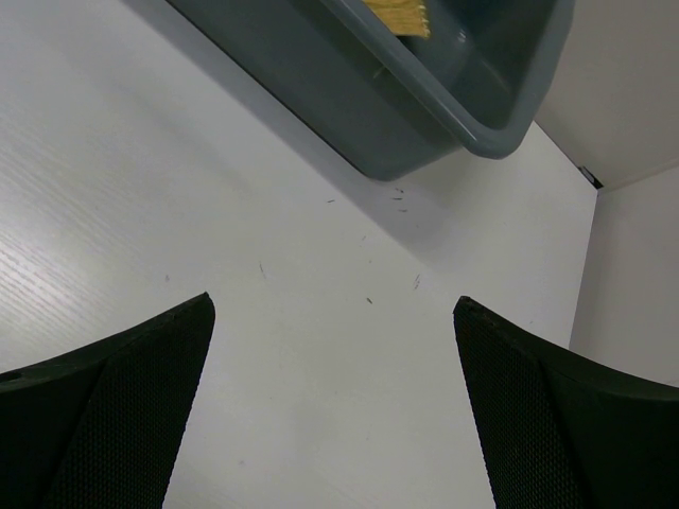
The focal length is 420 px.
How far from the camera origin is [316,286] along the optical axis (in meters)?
0.356

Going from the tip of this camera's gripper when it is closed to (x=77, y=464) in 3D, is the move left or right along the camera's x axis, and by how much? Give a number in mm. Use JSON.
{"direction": "left", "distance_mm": 44}

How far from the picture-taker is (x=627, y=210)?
0.611 meters

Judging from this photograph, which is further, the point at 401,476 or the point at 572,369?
the point at 401,476

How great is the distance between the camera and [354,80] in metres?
0.314

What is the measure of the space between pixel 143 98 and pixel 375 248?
9.15 inches

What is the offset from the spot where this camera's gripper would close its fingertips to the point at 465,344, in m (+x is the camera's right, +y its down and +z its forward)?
(0.043, 0.011, -0.016)

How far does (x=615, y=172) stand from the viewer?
0.644 metres

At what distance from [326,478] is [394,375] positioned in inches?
4.00

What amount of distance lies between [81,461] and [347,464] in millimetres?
287

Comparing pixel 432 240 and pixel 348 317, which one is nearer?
pixel 348 317

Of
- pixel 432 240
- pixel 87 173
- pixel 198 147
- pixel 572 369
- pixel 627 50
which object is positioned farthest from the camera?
pixel 627 50

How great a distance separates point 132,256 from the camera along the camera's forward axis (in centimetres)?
28.9

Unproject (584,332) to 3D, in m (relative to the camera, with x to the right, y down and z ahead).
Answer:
(0.297, 0.102, 0.522)

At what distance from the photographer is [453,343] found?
0.418 m

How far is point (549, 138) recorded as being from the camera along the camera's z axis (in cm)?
62.6

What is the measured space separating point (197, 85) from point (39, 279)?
0.194 m

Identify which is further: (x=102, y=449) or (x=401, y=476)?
(x=401, y=476)

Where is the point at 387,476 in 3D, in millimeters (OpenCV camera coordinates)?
(32, 186, 342)

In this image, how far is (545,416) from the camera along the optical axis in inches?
3.13

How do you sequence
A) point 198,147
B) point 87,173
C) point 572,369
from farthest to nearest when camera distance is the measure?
point 198,147, point 87,173, point 572,369

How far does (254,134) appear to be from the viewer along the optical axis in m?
0.365

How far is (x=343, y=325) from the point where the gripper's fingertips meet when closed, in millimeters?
215

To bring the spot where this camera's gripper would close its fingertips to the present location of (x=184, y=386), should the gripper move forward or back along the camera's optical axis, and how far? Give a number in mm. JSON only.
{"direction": "back", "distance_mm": 27}

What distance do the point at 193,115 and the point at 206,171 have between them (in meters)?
0.050

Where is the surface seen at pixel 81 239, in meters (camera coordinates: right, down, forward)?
(-0.179, -0.008, 0.276)

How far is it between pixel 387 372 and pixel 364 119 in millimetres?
219
